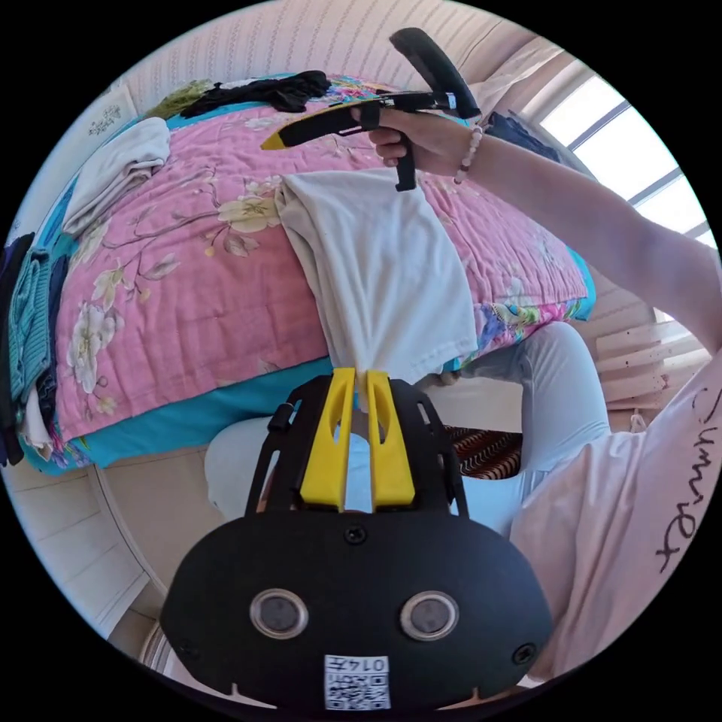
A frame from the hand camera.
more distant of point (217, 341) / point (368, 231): Point (368, 231)
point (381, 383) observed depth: 0.110 metres
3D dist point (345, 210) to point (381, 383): 0.277 metres
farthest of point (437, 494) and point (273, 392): Point (273, 392)
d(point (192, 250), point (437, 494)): 0.364 metres
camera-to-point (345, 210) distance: 0.253 metres
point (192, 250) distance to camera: 0.208 metres
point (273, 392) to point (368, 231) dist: 0.254 metres
